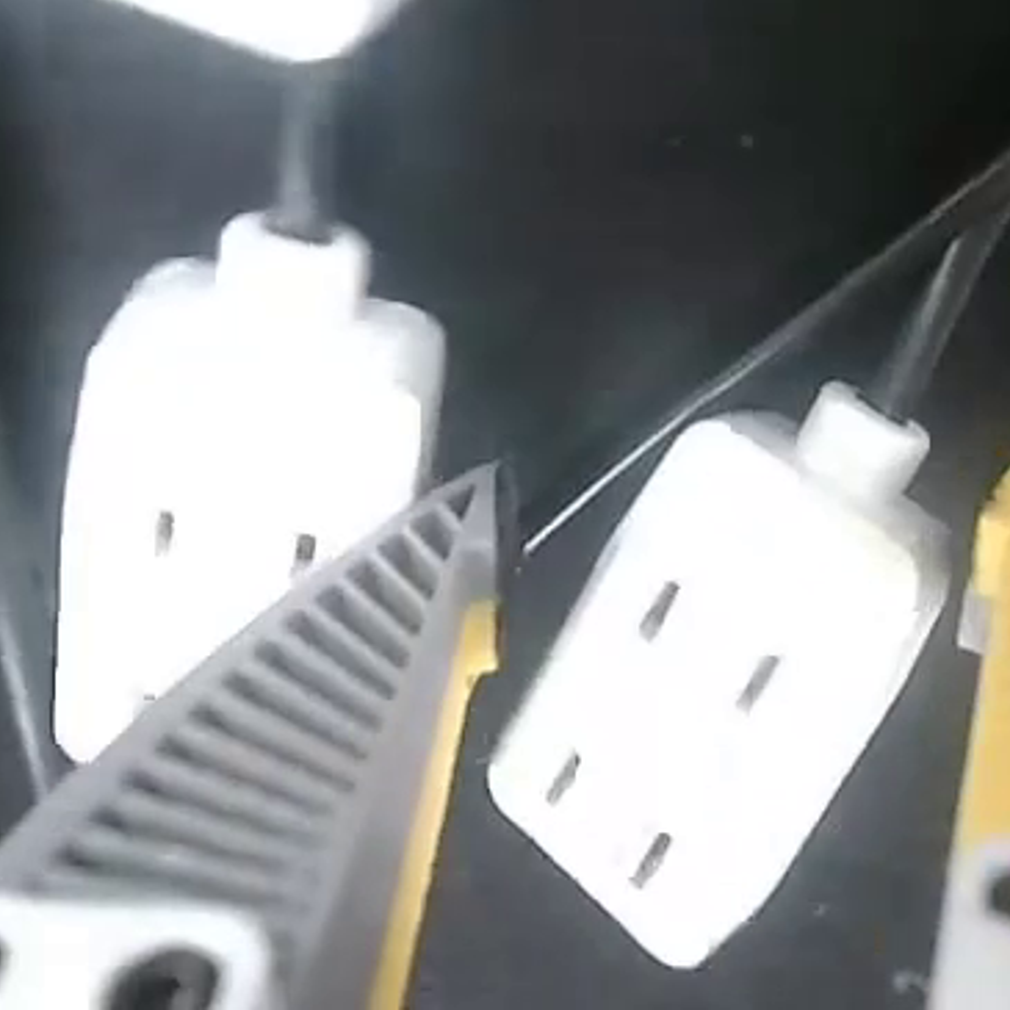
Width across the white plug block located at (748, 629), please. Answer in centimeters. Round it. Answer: 3 cm
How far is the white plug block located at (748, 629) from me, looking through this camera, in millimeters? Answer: 129 mm
